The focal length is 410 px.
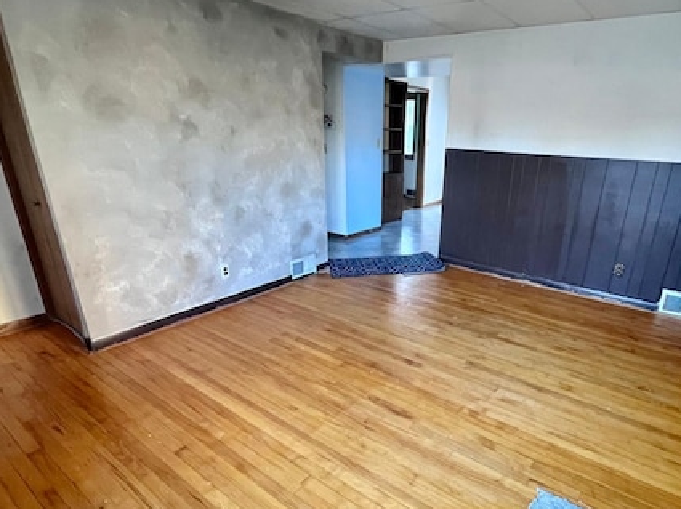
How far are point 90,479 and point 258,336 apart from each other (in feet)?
4.65

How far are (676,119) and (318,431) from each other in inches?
148

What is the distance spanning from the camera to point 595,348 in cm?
278

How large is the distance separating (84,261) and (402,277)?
9.07 feet

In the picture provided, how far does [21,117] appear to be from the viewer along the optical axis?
9.51 feet

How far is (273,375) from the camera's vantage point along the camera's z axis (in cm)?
271

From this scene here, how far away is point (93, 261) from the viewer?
10.1 ft

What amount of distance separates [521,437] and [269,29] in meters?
3.75

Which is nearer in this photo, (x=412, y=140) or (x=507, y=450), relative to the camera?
(x=507, y=450)

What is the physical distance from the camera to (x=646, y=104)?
3261mm

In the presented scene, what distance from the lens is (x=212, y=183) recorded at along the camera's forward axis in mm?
3648

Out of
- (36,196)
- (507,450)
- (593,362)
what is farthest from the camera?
(36,196)

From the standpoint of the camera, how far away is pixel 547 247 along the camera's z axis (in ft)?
13.1

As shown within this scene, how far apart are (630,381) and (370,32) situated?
414 cm

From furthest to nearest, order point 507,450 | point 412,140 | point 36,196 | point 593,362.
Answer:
point 412,140, point 36,196, point 593,362, point 507,450

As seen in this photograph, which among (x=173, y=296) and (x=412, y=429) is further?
(x=173, y=296)

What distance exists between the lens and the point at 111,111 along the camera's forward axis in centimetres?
305

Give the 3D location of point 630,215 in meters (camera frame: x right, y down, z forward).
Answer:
(2.72, -0.36, 3.42)

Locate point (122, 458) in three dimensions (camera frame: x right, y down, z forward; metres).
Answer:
(-1.01, 1.00, 2.09)

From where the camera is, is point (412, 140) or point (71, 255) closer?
point (71, 255)

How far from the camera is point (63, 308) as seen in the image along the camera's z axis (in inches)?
135

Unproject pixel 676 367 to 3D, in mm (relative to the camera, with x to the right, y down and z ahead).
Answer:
(2403, 805, 2476)

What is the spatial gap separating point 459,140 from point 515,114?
2.19 feet
